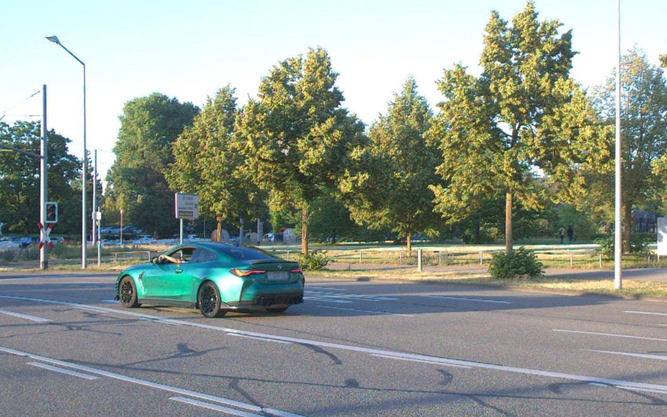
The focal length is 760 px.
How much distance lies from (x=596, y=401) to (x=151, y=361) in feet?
17.1

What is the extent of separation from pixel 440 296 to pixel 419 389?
12831mm

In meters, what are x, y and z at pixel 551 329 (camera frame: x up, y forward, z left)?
(-1.98, 12.81, -3.74)

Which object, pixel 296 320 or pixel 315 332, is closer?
pixel 315 332

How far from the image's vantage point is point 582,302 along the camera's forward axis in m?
18.7

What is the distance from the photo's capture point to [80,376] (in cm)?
828

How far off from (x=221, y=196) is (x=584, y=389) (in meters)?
38.3

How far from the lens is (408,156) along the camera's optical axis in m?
38.2

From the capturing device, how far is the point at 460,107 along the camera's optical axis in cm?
2518

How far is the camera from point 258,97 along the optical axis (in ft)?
112

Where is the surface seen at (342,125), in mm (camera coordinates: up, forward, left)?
(3475, 33394, -424)

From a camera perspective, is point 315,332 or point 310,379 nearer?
point 310,379

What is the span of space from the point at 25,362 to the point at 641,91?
28.3m

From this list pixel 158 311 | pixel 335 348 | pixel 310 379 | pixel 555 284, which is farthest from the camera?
pixel 555 284

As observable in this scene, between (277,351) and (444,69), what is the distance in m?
17.1

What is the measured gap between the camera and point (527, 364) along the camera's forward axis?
923cm

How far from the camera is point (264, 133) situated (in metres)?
33.9

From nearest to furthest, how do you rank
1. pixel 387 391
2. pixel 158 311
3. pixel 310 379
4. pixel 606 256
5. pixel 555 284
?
pixel 387 391 → pixel 310 379 → pixel 158 311 → pixel 555 284 → pixel 606 256

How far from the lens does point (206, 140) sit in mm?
44341

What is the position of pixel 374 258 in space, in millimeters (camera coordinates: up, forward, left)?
(-2660, 42092, -2286)

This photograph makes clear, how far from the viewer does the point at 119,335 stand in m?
11.6

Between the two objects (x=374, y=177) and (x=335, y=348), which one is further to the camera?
(x=374, y=177)

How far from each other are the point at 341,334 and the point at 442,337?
5.28 ft
